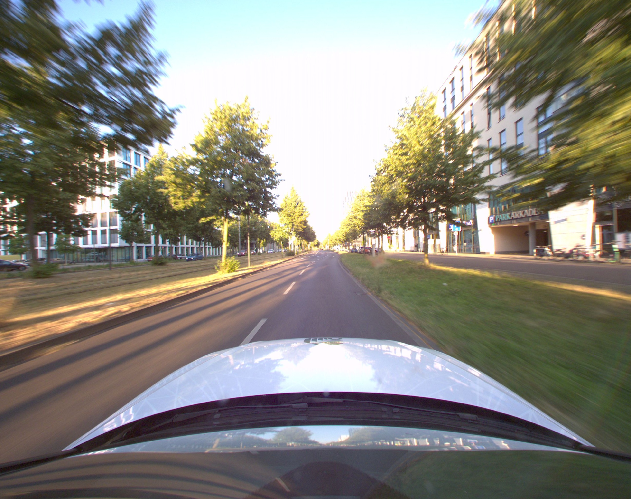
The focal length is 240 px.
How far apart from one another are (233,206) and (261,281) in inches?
181

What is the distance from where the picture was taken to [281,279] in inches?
478

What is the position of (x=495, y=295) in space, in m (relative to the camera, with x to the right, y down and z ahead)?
(4.62, 1.23, 6.22)

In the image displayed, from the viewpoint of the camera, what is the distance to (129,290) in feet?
28.5

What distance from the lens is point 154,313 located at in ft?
19.2

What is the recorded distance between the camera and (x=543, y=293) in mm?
6001

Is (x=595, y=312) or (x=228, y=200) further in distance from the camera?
(x=228, y=200)

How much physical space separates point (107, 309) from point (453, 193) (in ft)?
46.3

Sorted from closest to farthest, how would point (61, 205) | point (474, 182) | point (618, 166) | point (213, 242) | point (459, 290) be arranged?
point (618, 166)
point (459, 290)
point (474, 182)
point (61, 205)
point (213, 242)

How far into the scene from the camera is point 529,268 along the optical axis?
12.4m

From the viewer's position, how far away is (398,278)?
1066 centimetres

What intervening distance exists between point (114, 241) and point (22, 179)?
4312 cm

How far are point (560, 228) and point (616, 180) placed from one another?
20423mm

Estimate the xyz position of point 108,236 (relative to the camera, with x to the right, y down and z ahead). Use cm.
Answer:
(-4254, -234, 4761)

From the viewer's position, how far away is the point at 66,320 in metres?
4.62

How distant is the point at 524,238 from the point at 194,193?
34.1 metres

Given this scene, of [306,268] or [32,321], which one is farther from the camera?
[306,268]

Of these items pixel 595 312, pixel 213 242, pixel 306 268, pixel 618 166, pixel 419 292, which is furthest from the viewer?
pixel 213 242

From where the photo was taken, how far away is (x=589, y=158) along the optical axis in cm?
376

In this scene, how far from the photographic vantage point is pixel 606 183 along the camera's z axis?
4128 mm

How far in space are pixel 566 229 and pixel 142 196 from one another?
3576 cm

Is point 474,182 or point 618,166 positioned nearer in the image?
point 618,166

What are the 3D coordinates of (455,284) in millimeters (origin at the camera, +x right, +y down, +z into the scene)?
(4523, 1213, 7890)
